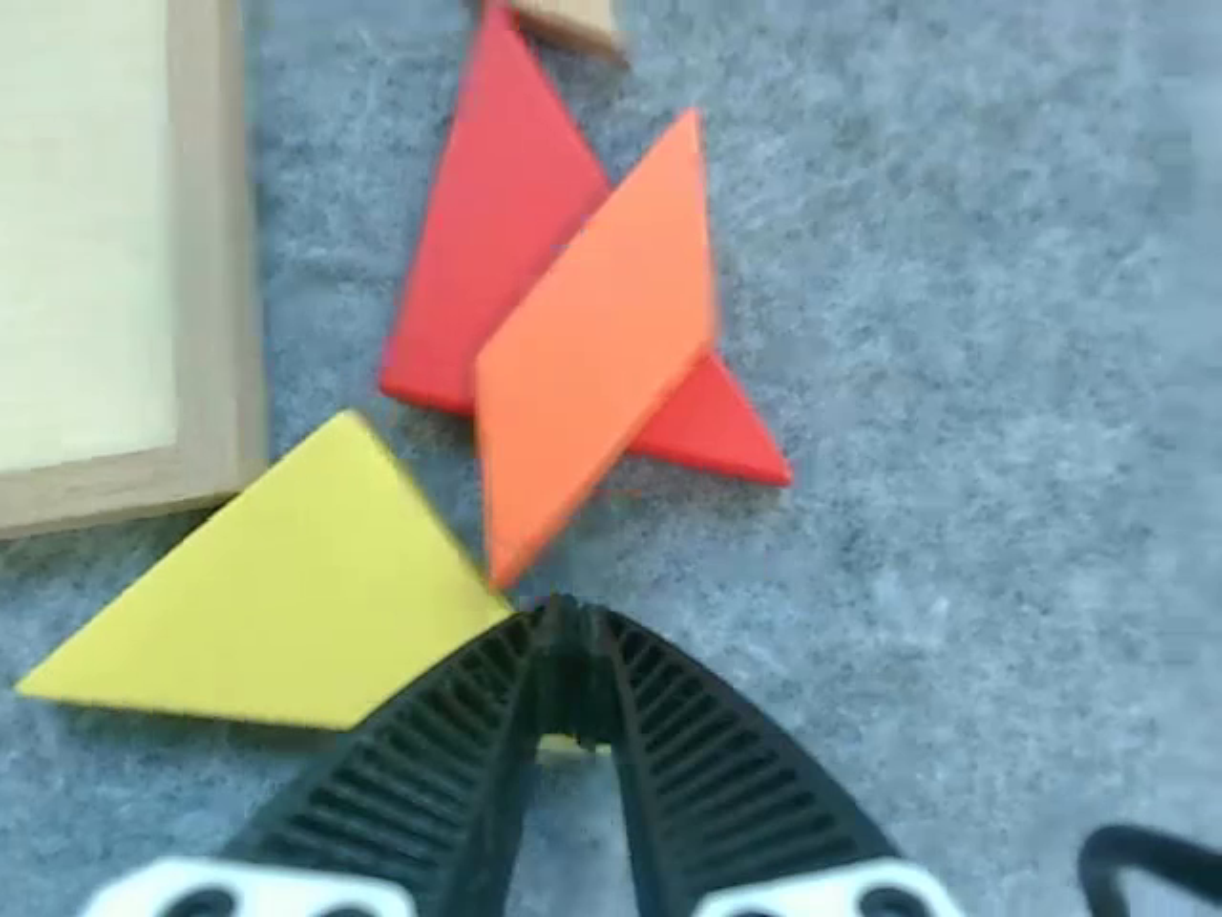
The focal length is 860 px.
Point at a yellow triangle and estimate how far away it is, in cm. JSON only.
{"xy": [289, 612], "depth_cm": 13.4}
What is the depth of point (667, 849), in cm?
8.1
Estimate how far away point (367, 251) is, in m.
0.15
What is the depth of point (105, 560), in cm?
14.7
